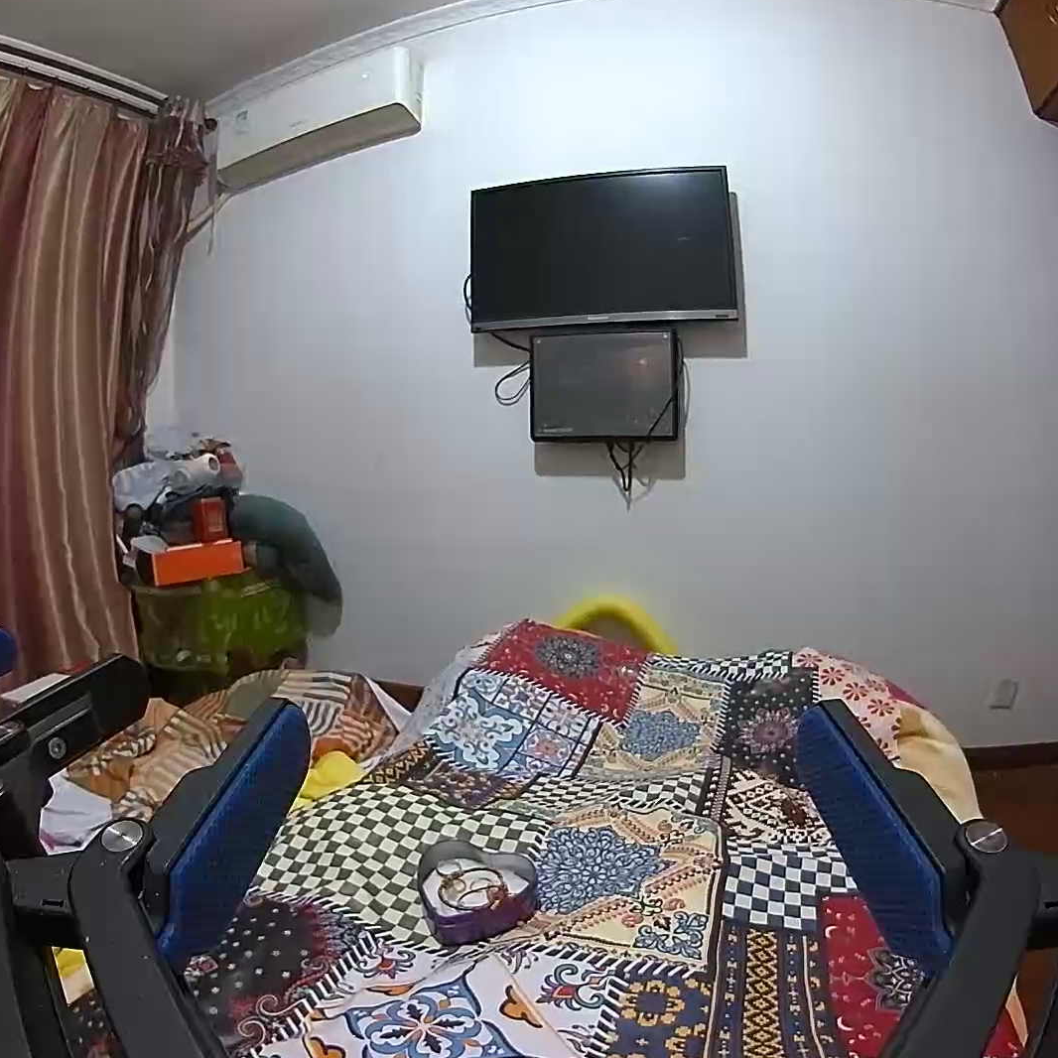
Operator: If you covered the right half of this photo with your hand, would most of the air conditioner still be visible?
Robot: yes
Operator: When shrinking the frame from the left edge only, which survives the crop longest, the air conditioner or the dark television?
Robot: the dark television
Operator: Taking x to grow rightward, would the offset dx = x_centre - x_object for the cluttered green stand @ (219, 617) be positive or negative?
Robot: positive
